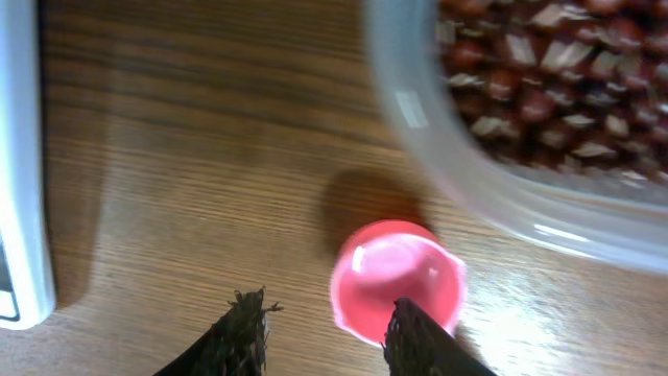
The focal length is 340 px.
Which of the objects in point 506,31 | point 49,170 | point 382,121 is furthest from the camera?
point 49,170

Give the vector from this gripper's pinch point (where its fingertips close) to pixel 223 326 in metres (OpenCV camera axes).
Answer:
(-0.023, -0.005, -0.023)

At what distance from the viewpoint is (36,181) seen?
139 millimetres

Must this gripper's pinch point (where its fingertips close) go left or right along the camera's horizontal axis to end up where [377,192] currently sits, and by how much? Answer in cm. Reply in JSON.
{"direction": "right", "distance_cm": 1.9}

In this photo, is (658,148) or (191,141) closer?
(658,148)

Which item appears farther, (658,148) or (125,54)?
(125,54)

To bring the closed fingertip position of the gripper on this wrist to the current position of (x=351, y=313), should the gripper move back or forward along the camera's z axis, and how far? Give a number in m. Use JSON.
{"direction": "forward", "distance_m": 0.038}

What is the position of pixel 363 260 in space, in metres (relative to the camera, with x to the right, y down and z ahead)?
(0.013, 0.029, 0.136)

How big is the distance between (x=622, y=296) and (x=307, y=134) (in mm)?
142

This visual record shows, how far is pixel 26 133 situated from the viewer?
13.2 centimetres

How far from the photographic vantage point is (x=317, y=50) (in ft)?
0.420

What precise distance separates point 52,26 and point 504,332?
8.94 inches

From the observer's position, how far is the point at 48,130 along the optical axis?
0.482ft

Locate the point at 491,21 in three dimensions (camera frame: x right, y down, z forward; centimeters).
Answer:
(3.3, -3.4, 6.9)

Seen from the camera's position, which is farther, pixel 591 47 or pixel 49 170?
pixel 49 170

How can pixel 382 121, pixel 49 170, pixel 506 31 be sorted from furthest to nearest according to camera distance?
pixel 49 170, pixel 382 121, pixel 506 31

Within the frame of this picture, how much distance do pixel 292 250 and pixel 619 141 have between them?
114 millimetres

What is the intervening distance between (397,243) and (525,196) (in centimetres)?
7.4

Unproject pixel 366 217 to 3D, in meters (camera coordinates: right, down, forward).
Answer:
(0.015, 0.012, 0.139)

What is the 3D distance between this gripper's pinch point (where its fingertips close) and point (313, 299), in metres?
0.058

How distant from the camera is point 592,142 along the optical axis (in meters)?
0.078

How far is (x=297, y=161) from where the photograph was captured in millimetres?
138

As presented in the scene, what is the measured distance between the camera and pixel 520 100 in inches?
2.87

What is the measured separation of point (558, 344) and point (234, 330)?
0.463ft

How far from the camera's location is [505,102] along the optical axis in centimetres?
7.3

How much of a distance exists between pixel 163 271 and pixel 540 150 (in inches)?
6.12

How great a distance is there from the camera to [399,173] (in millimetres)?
134
